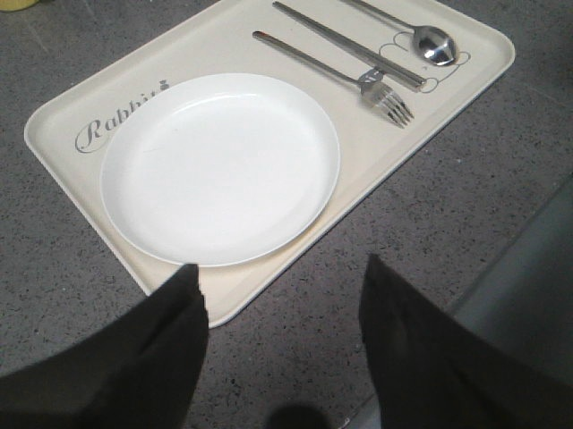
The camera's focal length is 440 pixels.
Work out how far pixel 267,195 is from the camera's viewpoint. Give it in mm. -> 337 mm
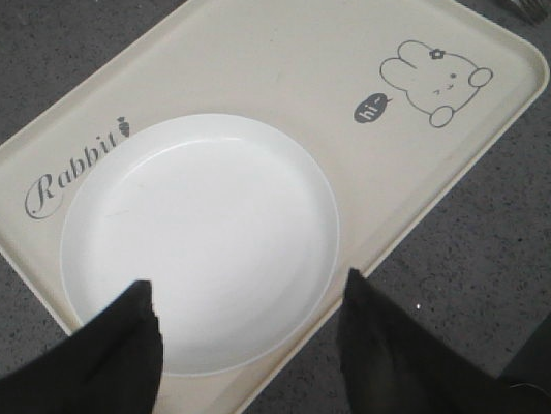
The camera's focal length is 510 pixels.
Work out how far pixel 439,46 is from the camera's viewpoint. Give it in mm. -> 405 mm
